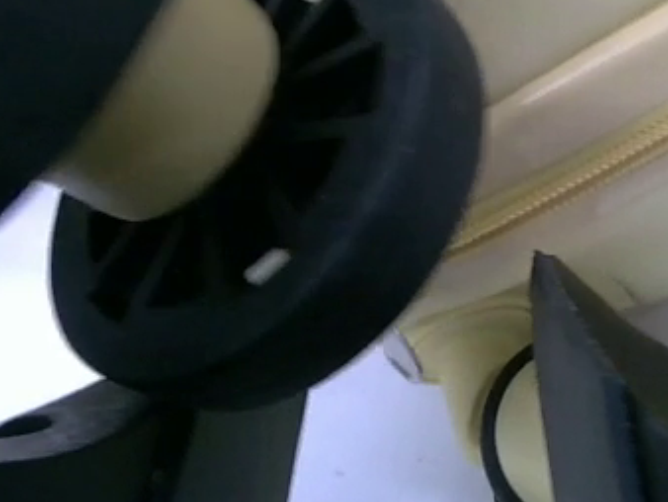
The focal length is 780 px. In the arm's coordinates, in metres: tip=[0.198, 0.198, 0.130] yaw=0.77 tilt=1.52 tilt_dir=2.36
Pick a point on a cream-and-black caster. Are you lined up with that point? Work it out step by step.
Cream-and-black caster: pixel (255, 129)
Where the gripper would land, going straight down: (598, 442)
Error right in the picture ≈ 0.009 m (as if seen from straight overhead; perspective puts the point's pixel left of the landing spot)
Error up in the picture ≈ -0.013 m (as if seen from straight overhead; perspective puts the point's pixel above the landing spot)
Picture right, in the arm's axes = (cos(yaw), sin(yaw)) = (cos(0.77), sin(0.77)) = (0.718, 0.696)
Picture up, in the arm's axes = (-sin(yaw), cos(yaw)) = (-0.696, 0.718)
Move = error right × picture right + error up × picture up = 0.009 × (0.718, 0.696) + (-0.013) × (-0.696, 0.718) = (0.016, -0.003) m
New position = tip + move = (0.198, 0.198) + (0.016, -0.003) = (0.214, 0.195) m
Length of the move = √(0.016² + (-0.003)²) = 0.016 m
Lined up (within 0.02 m)? 0.016 < 0.02, so yes
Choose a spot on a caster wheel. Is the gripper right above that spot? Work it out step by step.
Caster wheel: pixel (230, 301)
Where the gripper would land, going straight down: (598, 442)
Error right in the picture ≈ 0.009 m (as if seen from straight overhead; perspective puts the point's pixel left of the landing spot)
Error up in the picture ≈ -0.037 m (as if seen from straight overhead; perspective puts the point's pixel above the landing spot)
Picture right, in the arm's axes = (cos(yaw), sin(yaw)) = (cos(0.77), sin(0.77)) = (0.718, 0.696)
Picture up, in the arm's axes = (-sin(yaw), cos(yaw)) = (-0.696, 0.718)
Move = error right × picture right + error up × picture up = 0.009 × (0.718, 0.696) + (-0.037) × (-0.696, 0.718) = (0.032, -0.020) m
New position = tip + move = (0.198, 0.198) + (0.032, -0.020) = (0.230, 0.178) m
Length of the move = √(0.032² + (-0.020)²) = 0.038 m
Lined up (within 0.02 m)? 0.038 ≥ 0.02, so no
